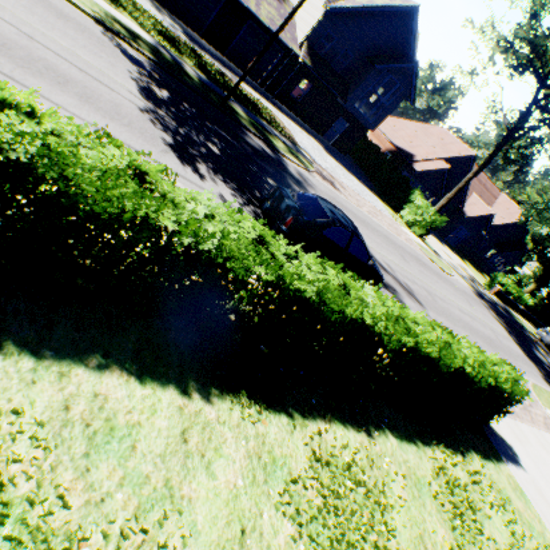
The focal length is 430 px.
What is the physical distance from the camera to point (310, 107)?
33.5 meters

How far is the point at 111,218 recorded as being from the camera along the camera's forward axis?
520cm

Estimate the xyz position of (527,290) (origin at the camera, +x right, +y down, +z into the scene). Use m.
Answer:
(27.34, 1.41, 48.21)

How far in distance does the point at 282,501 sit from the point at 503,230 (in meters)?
53.5

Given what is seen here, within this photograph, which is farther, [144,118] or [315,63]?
[315,63]

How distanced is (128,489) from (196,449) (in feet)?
3.57

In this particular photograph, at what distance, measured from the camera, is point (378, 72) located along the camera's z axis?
31.8 meters

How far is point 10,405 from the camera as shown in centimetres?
415

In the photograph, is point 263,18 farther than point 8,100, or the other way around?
point 263,18

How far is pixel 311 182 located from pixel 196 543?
1777 cm

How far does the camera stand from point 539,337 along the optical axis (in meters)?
41.6

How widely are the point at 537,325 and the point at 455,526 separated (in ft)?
152

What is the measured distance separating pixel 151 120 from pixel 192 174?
7.04 feet

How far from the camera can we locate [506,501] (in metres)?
11.1

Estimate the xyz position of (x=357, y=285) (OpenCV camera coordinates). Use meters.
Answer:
(1.56, 0.15, 8.34)

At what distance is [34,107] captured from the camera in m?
4.56

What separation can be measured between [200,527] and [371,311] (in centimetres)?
472

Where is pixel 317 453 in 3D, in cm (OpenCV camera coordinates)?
(65, 281, 710)

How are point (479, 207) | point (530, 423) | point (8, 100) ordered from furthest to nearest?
point (479, 207) → point (530, 423) → point (8, 100)

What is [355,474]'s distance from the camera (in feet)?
24.2

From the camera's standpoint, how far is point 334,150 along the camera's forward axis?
35.5 metres

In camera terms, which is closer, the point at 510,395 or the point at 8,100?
the point at 8,100

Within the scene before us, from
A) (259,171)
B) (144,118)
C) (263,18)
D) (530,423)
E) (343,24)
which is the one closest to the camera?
(144,118)
